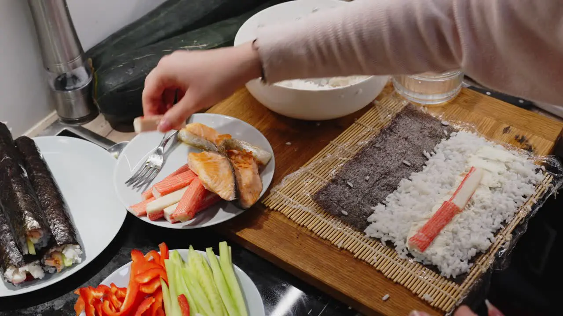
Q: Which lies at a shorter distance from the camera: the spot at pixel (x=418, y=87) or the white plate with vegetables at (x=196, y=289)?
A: white plate with vegetables at (x=196, y=289)
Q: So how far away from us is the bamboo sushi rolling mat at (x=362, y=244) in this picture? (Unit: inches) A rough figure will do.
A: 35
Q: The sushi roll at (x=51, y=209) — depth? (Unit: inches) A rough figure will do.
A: 36
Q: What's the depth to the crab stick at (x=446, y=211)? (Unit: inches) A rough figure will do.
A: 35
